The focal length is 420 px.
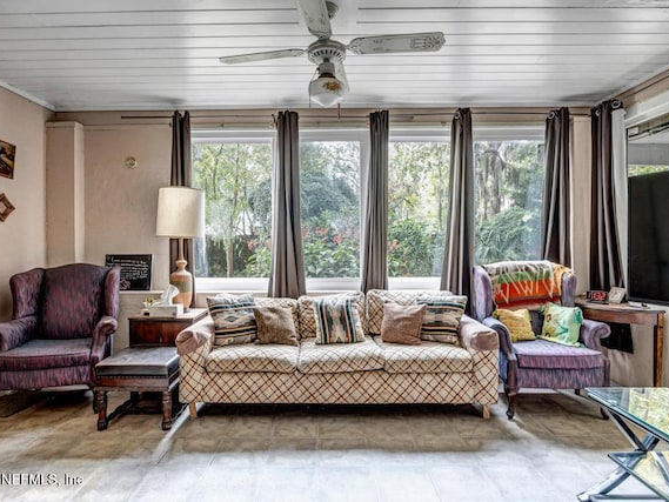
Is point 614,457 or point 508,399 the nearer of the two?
point 614,457

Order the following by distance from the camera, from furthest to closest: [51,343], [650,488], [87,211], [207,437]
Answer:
[87,211], [51,343], [207,437], [650,488]

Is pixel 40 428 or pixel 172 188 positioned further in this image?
pixel 172 188

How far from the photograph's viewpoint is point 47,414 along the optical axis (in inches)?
124

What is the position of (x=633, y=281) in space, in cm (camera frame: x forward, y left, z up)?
(305, -216, -22)

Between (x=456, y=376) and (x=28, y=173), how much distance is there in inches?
164

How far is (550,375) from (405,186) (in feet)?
7.03

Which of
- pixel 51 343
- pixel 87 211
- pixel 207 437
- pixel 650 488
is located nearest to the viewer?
pixel 650 488

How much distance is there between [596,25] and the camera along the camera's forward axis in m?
2.64

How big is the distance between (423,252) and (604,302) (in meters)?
1.61

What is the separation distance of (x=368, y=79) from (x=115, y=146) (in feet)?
8.52

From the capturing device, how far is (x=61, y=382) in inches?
120

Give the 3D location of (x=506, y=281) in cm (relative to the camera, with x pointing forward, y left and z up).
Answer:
(372, -152, -27)

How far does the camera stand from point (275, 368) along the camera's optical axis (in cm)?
305

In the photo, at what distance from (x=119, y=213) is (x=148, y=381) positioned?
2.01m

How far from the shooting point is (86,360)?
3094 millimetres

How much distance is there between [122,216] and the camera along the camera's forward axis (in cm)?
416

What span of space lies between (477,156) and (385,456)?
3030mm

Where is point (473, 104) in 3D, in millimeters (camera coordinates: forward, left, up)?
(4112, -1362, 1444)

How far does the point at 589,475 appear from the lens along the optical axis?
238cm

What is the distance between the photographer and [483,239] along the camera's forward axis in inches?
168

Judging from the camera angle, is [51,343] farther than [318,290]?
No

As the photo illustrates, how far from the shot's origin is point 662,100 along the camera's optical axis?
336 centimetres
